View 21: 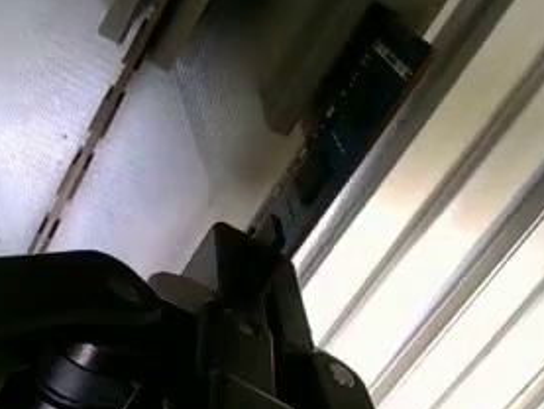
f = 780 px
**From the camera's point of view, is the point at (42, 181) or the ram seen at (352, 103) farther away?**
the point at (42, 181)

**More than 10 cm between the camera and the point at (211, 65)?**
yes

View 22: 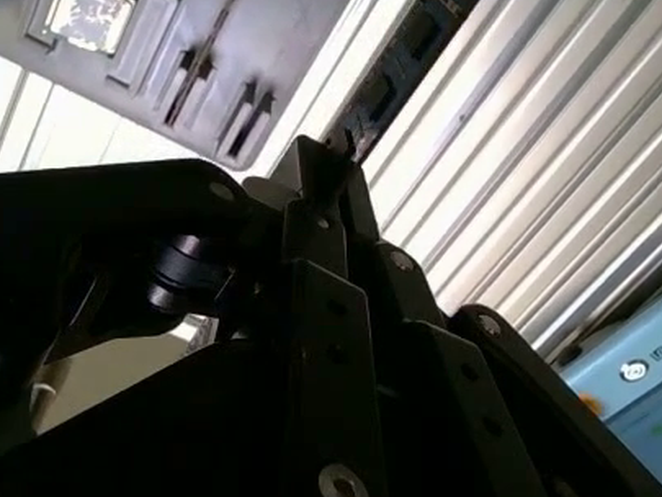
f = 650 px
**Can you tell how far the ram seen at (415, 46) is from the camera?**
approximately 13.6 cm

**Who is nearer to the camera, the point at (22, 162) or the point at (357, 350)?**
the point at (357, 350)

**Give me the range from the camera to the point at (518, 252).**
approximately 40.1 cm

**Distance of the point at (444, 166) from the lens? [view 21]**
approximately 19.0 cm

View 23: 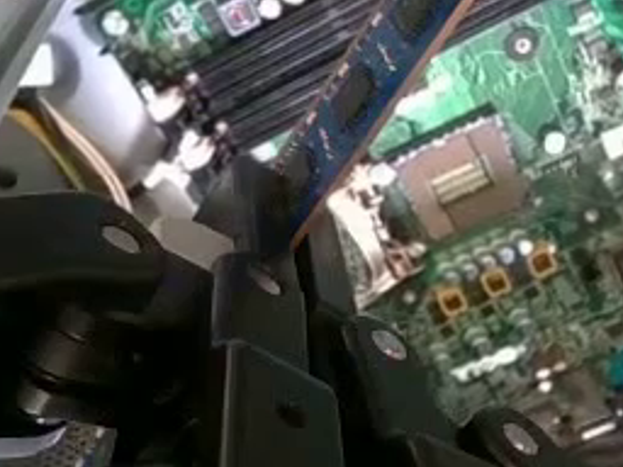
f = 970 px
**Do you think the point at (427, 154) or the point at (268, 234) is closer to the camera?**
the point at (268, 234)

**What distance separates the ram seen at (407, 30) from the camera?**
approximately 13.6 cm

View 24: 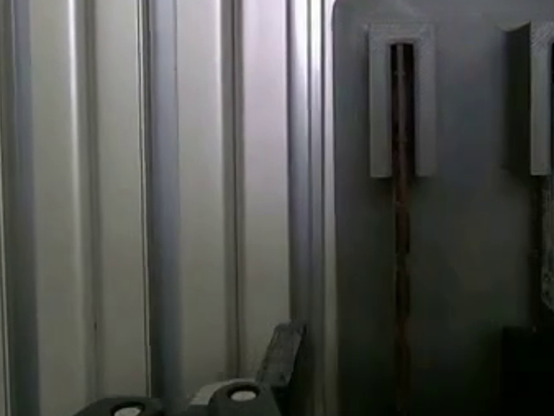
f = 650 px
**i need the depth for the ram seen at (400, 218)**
approximately 16.4 cm

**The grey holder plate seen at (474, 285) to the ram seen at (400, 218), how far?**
approximately 2.7 cm

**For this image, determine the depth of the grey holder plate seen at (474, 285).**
approximately 16.7 cm

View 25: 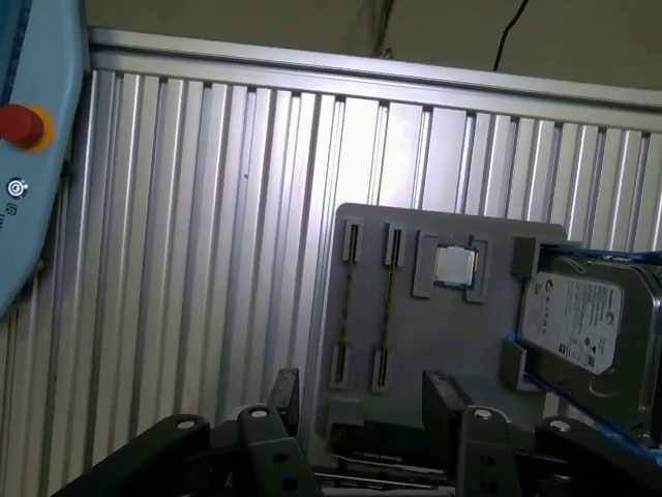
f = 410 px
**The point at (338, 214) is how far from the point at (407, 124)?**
approximately 10.2 cm

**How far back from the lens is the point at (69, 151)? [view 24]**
approximately 18.1 cm

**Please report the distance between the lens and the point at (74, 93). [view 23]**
approximately 34.3 cm

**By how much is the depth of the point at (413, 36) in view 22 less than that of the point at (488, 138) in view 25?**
22.8 cm

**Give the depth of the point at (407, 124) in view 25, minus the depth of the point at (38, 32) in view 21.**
19.8 cm

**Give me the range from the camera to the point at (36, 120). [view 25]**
approximately 31.3 cm

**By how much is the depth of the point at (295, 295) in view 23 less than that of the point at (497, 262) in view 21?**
7.9 cm

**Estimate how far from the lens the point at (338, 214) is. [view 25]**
approximately 36.1 cm

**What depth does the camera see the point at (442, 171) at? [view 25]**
approximately 36.5 cm

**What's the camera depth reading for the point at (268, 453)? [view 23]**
approximately 8.4 cm

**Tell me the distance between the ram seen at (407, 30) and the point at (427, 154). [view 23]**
approximately 21.8 cm

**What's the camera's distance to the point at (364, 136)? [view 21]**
approximately 13.7 cm

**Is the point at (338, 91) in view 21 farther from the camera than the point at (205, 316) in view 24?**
no

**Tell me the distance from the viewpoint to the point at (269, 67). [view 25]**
approximately 36.5 cm

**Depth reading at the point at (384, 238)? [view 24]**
approximately 16.8 cm

